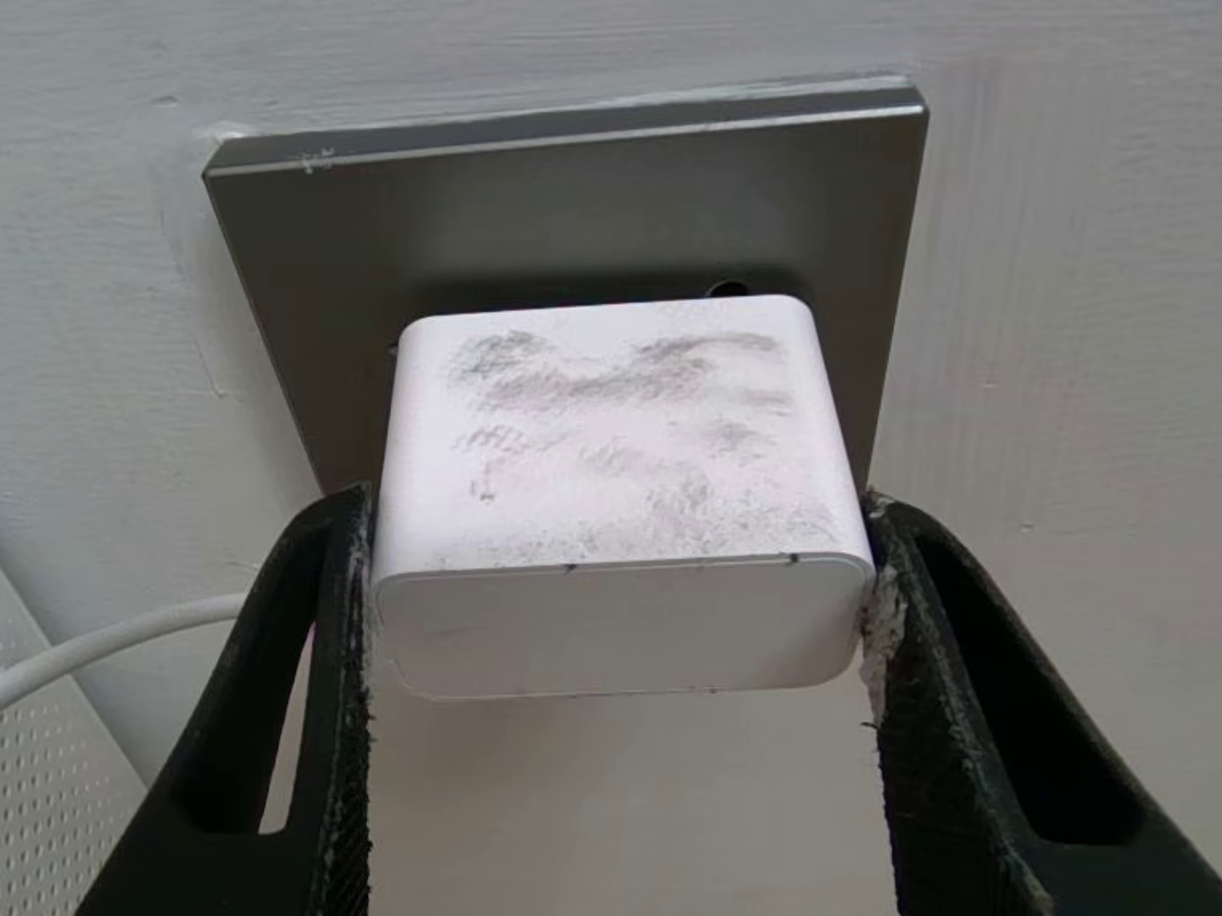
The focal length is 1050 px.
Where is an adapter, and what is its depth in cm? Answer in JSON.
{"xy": [619, 492], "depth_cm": 12.0}
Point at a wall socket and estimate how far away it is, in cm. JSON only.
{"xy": [566, 205], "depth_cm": 12.8}
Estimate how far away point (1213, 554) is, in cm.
18.3
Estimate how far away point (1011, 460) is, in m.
0.17
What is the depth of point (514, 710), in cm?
22.9
